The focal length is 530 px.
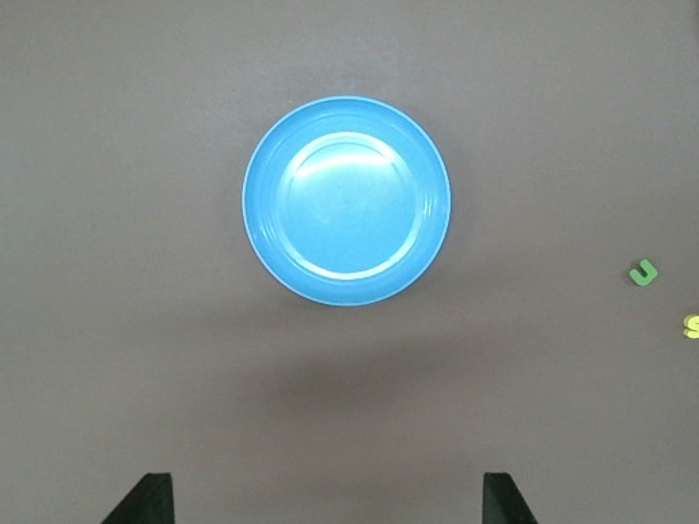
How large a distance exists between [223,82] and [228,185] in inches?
3.79

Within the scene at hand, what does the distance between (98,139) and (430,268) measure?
1.138ft

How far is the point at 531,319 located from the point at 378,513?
0.272 m

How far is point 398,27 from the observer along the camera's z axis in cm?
50.3

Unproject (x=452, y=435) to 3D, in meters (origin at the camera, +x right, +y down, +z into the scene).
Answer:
(0.112, 0.188, 0.559)

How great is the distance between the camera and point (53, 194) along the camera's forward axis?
1.703ft

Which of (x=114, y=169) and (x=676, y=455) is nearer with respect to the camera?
(x=114, y=169)

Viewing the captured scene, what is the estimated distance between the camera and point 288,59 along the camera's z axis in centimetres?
50.6

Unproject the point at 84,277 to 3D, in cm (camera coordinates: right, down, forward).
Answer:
(-26.5, 1.6, 53.0)

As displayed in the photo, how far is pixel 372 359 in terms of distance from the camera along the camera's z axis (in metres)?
0.546

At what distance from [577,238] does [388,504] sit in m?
0.351

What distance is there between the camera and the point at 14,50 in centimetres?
50.1

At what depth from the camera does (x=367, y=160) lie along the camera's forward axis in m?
0.513

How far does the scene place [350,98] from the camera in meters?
0.488

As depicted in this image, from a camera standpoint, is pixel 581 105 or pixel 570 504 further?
pixel 570 504

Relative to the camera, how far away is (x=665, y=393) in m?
0.557

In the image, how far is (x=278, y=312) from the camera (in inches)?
21.19

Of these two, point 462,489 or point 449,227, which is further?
point 462,489

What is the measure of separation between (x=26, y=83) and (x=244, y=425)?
0.394 metres

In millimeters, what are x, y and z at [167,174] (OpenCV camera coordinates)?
(-177, -85, 518)

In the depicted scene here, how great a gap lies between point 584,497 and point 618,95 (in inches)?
17.04
